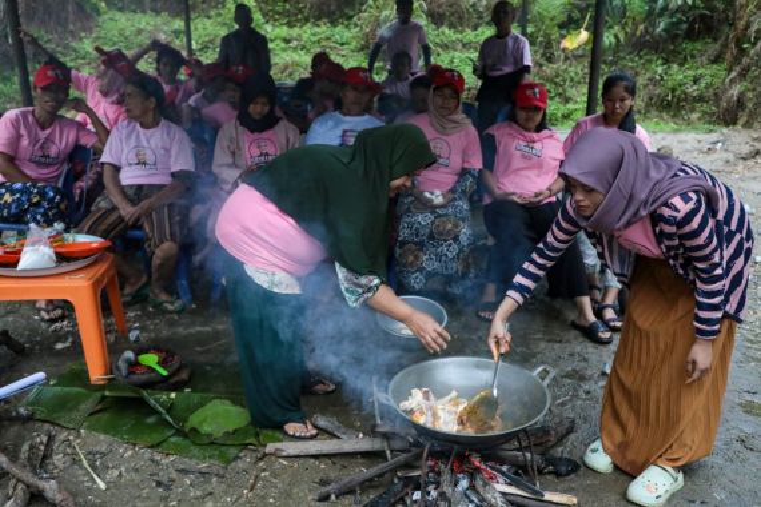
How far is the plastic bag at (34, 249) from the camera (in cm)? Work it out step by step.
Edge pixels: (34, 224), (34, 269)
Physical size ≈ 25.6 cm
Apparent size = 269 - 224 = 45 px
Focal length ≈ 660 px
Distance from the camera = focal length * physical size / apparent size = 660 * 25.6 / 45 = 375.5 cm
